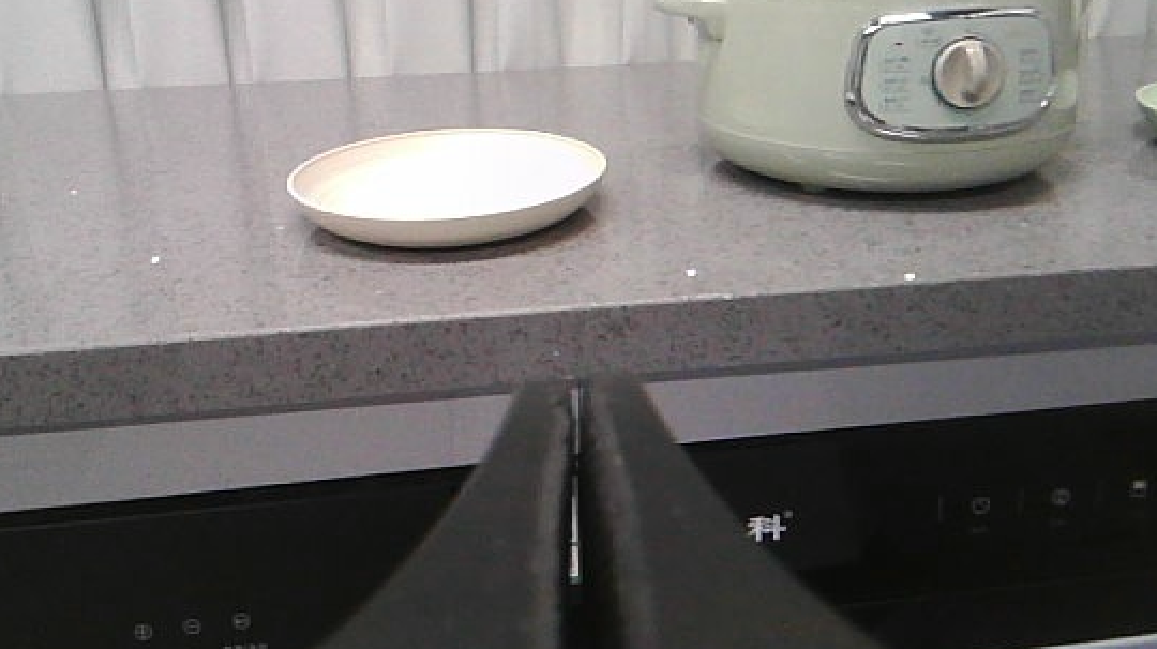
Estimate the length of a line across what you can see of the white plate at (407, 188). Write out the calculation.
True size ≈ 18.7 cm
Edges: (288, 188), (594, 188)
Size in the image = 594 − 288 = 306 px
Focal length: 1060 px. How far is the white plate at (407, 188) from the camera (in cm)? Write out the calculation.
Depth = focal length × true size ÷ size in the image = 1060 × 18.7 ÷ 306 = 64.8 cm
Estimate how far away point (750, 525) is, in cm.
58.0
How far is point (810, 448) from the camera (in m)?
0.569
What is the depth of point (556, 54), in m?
1.131
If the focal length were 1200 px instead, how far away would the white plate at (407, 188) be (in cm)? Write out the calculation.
Depth = focal length × true size ÷ size in the image = 1200 × 18.7 ÷ 306 = 73.3 cm
